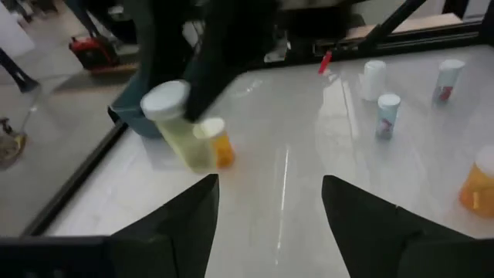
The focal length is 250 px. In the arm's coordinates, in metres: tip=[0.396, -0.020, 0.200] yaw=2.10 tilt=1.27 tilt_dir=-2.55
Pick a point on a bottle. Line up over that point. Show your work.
Bottle: at (177, 127)
Going straight down, the gripper lands: below the image
Error right in the image ≈ -0.051 m
Error up in the image ≈ 0.042 m
Image right, in the arm's axes = (cos(yaw), sin(yaw)) = (cos(2.10), sin(2.10)) = (-0.505, 0.863)
Image up, in the arm's axes = (-sin(yaw), cos(yaw)) = (-0.863, -0.505)
Move = error right * image right + error up * image up = -0.051 * (-0.505, 0.863) + 0.042 * (-0.863, -0.505) = (-0.010, -0.065) m
Target = tip + move = (0.396, -0.020) + (-0.010, -0.065) = (0.386, -0.085) m
Length of the move = sqrt((-0.010)^2 + (-0.065)^2) = 0.066 m
Lined up before the move (within 0.02 m)? 0.066 >= 0.02, so no
